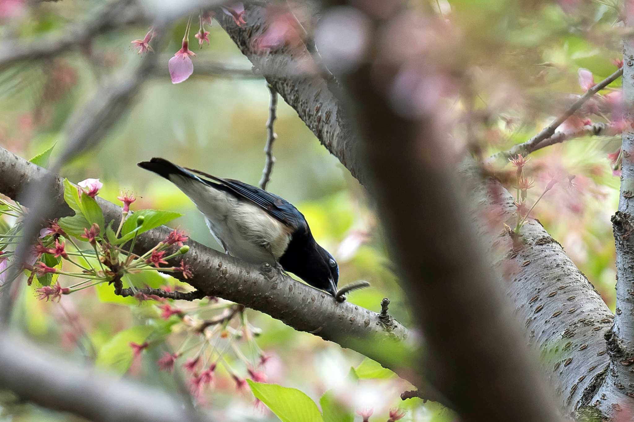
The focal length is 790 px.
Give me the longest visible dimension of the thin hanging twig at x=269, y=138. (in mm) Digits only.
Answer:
77
